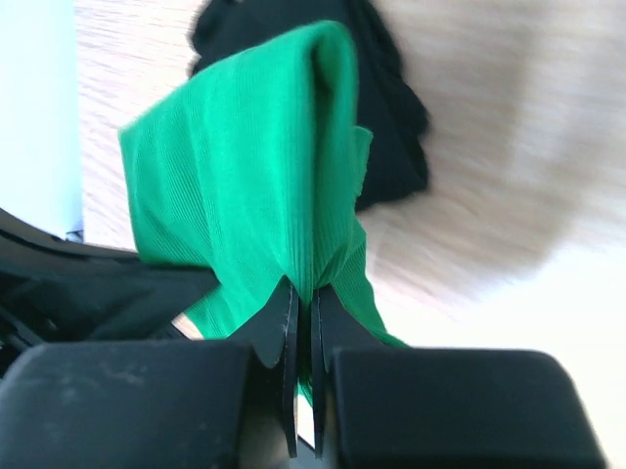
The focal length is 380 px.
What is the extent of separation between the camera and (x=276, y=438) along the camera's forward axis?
0.065 m

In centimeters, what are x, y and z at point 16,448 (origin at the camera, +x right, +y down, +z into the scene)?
(-2.3, 1.7, 2.9)

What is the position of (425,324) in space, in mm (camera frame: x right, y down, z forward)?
(87, 71, 300)

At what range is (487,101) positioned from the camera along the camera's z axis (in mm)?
240

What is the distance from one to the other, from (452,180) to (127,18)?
44.7 centimetres

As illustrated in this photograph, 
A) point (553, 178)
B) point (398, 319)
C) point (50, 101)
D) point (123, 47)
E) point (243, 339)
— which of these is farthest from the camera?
point (50, 101)

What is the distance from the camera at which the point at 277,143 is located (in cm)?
12.1

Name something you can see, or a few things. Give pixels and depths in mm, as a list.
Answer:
- green cloth (244, 167): 143 mm

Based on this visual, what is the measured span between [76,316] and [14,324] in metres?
0.026

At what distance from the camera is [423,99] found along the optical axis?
0.868ft

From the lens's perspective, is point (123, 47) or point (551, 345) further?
point (123, 47)

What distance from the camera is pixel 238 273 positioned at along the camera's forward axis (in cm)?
17.8

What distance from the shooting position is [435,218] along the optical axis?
277 millimetres

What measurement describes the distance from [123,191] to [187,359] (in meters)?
0.599

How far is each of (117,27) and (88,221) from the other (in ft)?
1.096

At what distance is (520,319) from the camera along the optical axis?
0.834 ft

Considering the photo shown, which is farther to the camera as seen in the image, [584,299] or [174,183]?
[584,299]

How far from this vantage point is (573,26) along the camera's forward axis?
20.6cm
